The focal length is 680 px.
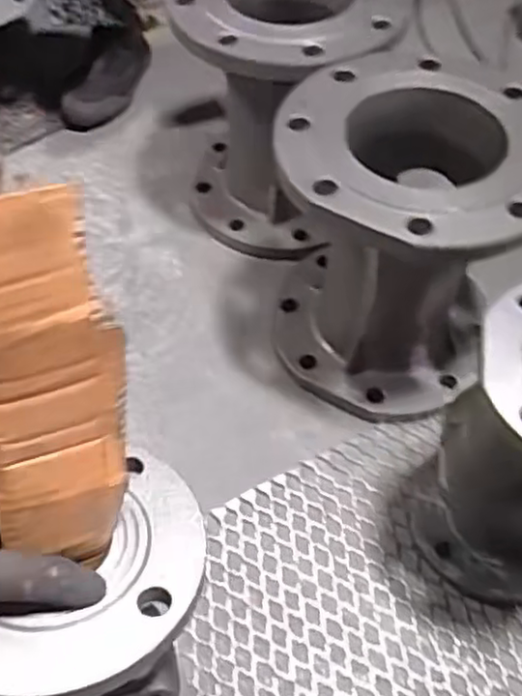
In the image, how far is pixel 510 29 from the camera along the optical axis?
1.318 m

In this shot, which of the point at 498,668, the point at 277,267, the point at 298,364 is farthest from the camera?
the point at 277,267

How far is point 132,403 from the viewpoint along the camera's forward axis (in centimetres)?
81.9

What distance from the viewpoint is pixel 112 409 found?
371mm

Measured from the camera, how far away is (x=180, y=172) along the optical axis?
108.5 cm

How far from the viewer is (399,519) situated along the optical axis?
729mm

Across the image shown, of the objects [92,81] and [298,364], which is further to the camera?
[92,81]

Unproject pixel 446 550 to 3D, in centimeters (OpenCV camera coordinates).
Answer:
(19.1, 20.9, 68.6)

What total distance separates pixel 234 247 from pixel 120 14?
0.455m

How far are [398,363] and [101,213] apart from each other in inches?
20.16

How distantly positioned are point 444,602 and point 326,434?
226 millimetres

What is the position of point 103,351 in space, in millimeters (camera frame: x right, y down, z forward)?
(-81, 2, 351)

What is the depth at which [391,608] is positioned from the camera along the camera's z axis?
67.6 centimetres

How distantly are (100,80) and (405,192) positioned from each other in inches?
28.60

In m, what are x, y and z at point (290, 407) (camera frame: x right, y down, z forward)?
(0.035, 0.072, 0.812)

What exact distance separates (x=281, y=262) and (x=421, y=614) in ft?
1.657

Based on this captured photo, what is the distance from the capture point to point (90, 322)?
1.108ft

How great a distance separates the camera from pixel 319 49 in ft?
2.383

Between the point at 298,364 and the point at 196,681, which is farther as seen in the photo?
the point at 298,364

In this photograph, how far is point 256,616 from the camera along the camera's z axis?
2.218ft

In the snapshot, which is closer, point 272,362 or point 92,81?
point 272,362

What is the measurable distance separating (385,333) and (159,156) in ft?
1.867

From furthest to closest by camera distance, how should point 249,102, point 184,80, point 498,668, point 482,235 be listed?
1. point 184,80
2. point 249,102
3. point 498,668
4. point 482,235
